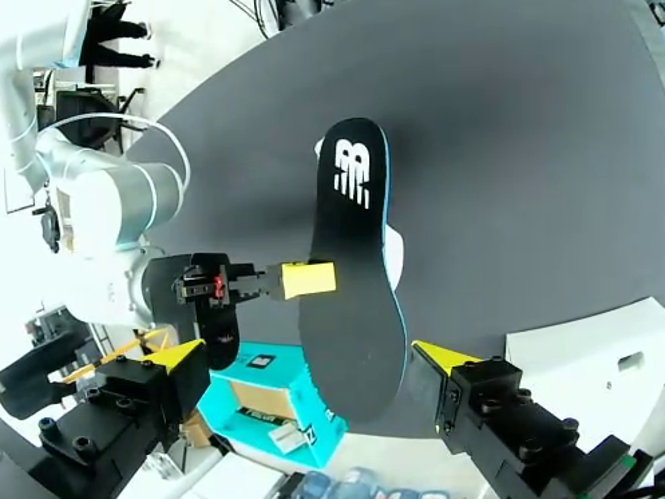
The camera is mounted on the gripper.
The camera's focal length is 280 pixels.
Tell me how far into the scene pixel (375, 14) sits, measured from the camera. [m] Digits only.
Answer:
0.371
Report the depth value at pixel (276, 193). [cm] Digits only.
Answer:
55.3
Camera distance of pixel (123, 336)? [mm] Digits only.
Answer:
2437
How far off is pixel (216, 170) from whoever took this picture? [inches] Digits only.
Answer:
23.7
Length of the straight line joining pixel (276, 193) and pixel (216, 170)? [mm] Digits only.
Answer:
180
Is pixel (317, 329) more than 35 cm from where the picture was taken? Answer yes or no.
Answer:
No.
